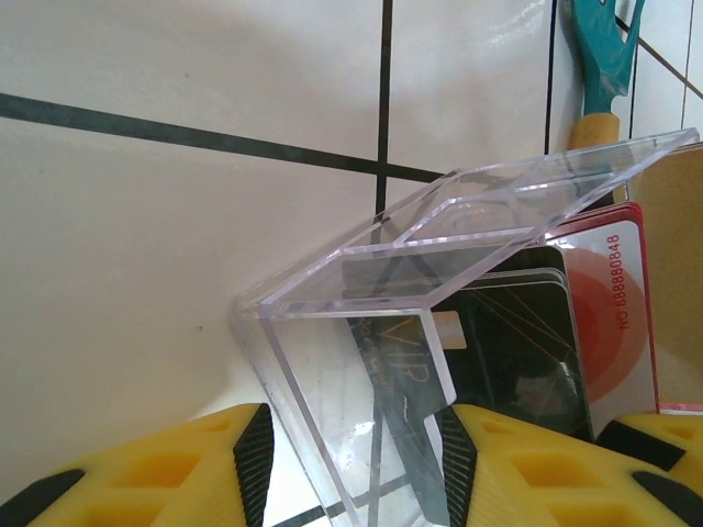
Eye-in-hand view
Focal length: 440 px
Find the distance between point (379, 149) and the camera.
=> 0.130 m.
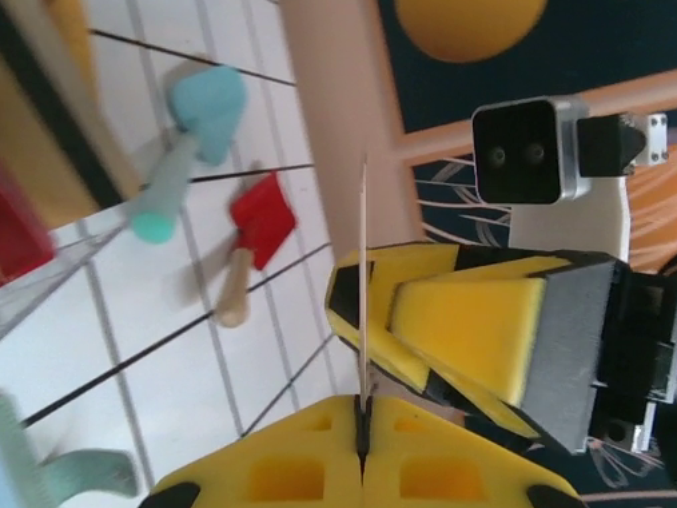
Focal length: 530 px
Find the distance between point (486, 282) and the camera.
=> 0.142 m.
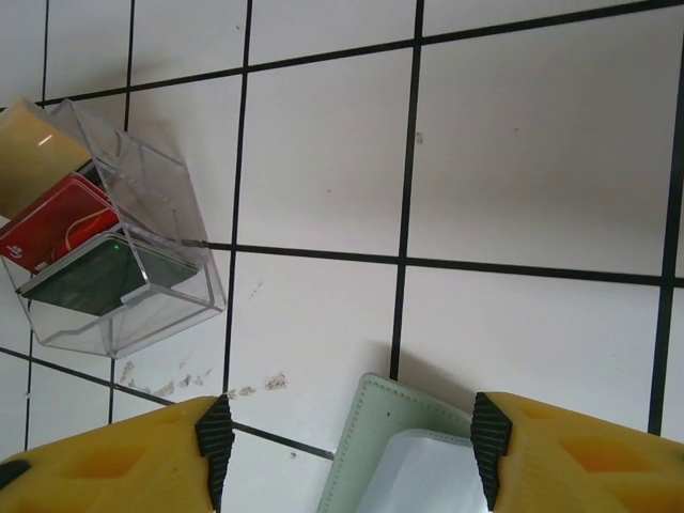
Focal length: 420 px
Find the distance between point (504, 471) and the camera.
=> 0.076 m.
